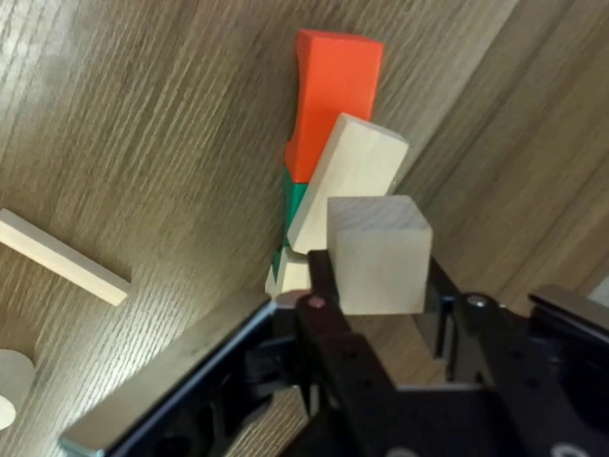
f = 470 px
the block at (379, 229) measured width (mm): 32
